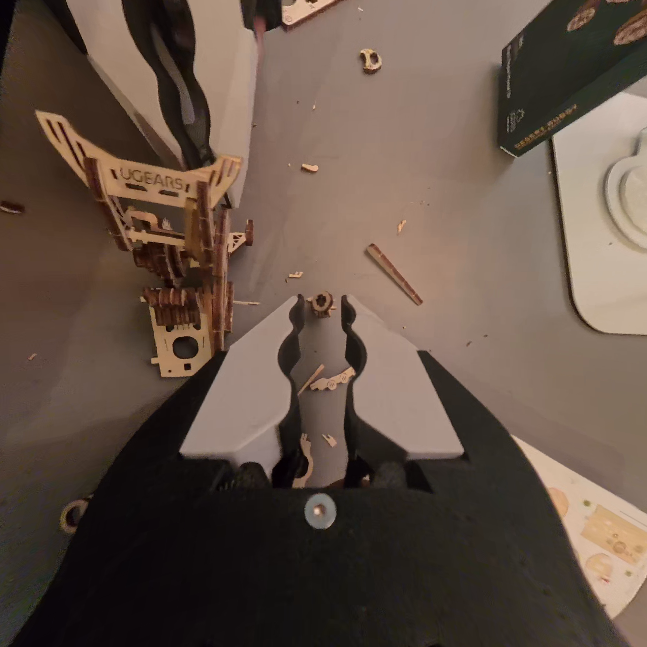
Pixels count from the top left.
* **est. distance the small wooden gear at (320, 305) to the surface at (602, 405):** 0.226 m.
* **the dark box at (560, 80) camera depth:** 0.180 m.
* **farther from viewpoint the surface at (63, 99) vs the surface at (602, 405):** The surface at (602, 405).
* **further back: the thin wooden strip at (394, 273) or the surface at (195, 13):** The thin wooden strip at (394, 273).
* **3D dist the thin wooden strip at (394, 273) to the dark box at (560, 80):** 0.168 m.
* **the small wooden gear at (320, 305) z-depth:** 0.165 m.
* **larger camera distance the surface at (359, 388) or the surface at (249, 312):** The surface at (249, 312).
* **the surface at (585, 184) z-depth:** 0.228 m.
